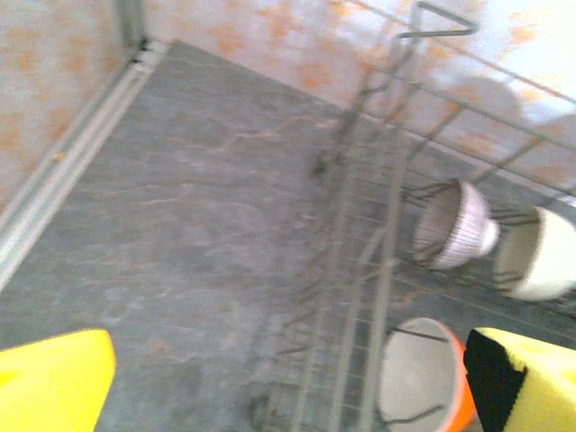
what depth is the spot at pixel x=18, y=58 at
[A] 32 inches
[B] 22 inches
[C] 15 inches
[C] 15 inches

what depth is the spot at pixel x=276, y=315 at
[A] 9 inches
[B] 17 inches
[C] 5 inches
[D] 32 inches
[B] 17 inches

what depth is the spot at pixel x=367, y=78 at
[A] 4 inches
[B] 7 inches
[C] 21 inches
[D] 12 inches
[C] 21 inches

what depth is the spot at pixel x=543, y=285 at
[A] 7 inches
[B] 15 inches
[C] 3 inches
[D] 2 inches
[B] 15 inches

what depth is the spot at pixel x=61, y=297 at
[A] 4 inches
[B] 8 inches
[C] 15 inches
[C] 15 inches

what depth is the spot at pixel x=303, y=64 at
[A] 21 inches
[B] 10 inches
[A] 21 inches

